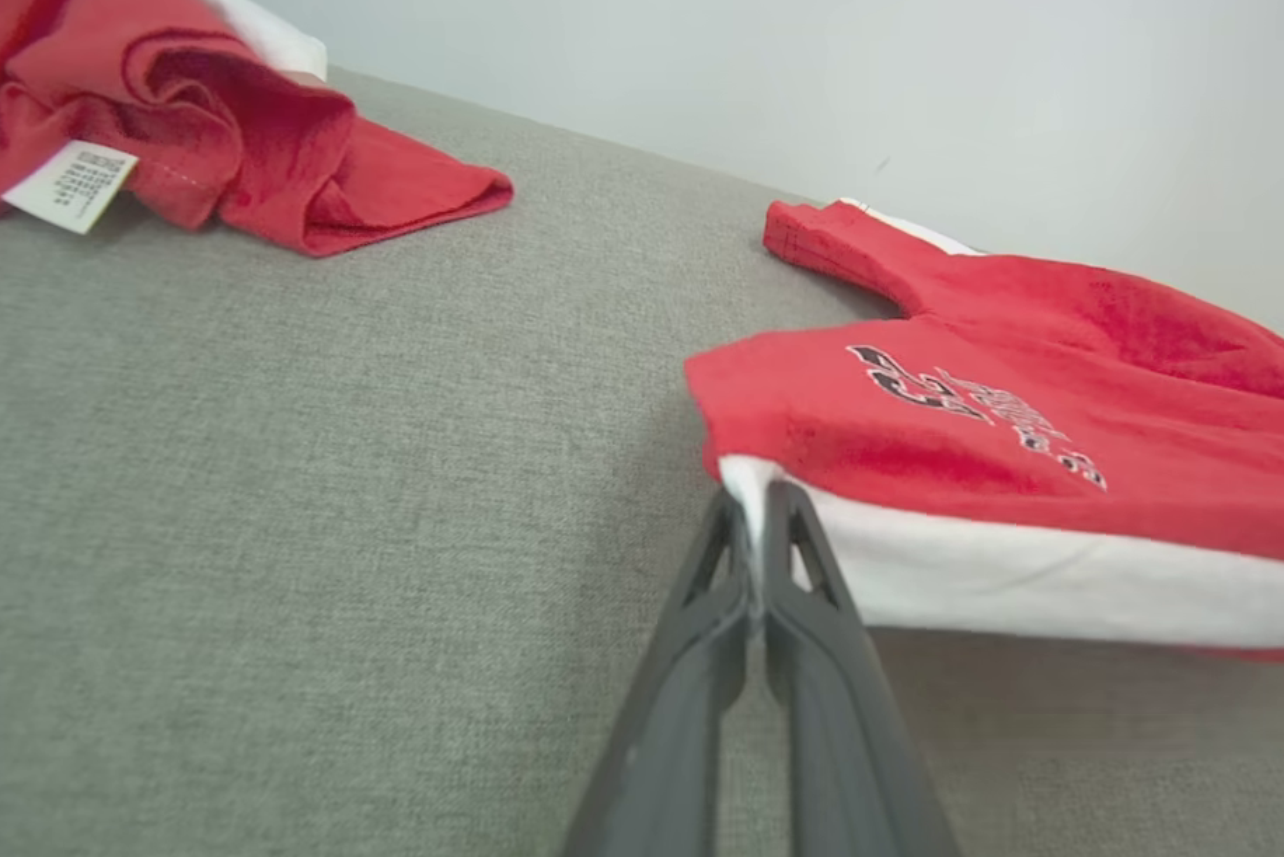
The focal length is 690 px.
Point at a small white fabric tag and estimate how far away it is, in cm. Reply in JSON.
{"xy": [65, 191], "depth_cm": 17.0}
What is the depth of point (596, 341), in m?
0.213
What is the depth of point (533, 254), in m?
0.238
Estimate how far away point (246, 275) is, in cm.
18.5
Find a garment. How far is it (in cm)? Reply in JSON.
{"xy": [27, 58], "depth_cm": 16.9}
